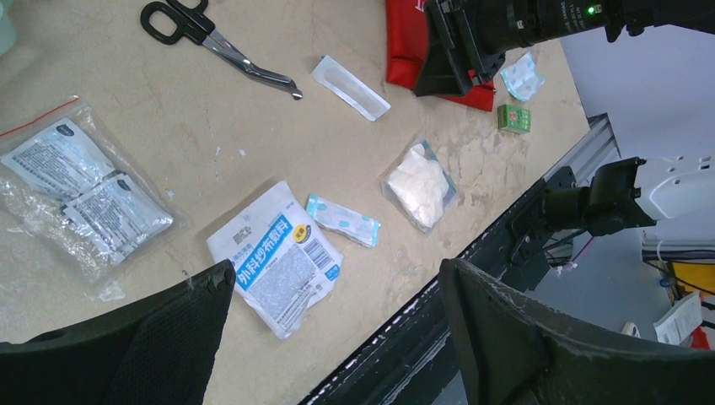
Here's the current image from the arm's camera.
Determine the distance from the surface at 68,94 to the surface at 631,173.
The distance is about 23.0 inches.
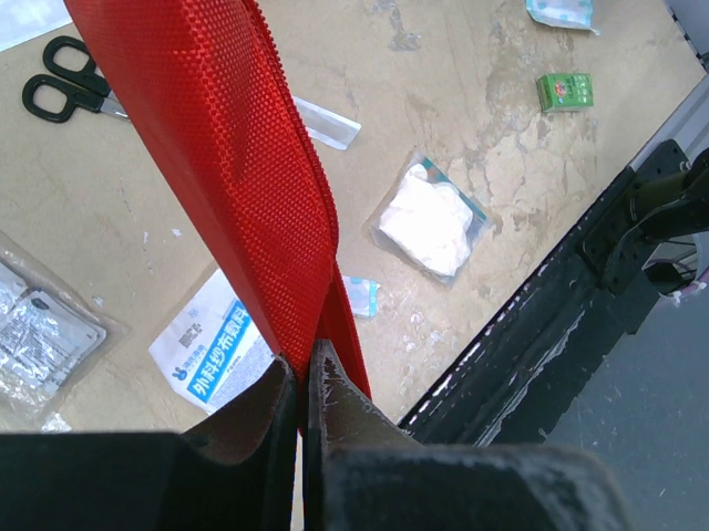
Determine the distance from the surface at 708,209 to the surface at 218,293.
The distance is about 16.4 inches.
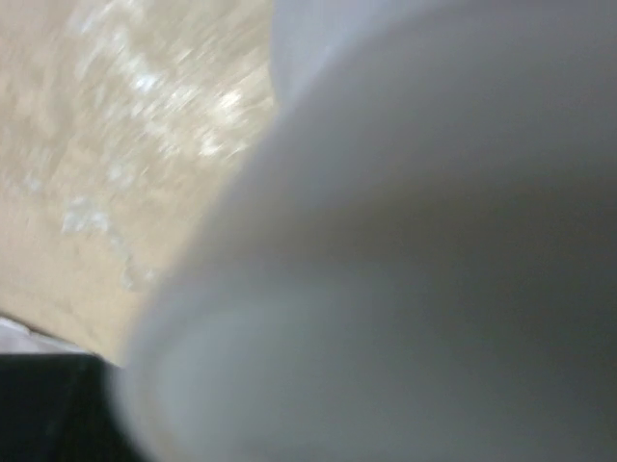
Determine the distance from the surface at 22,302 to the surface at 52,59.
The distance is about 6.8 inches.
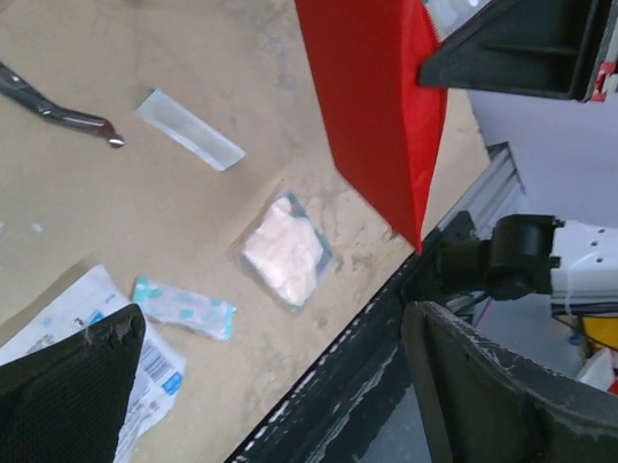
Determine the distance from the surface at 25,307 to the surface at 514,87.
The distance is about 12.6 inches.
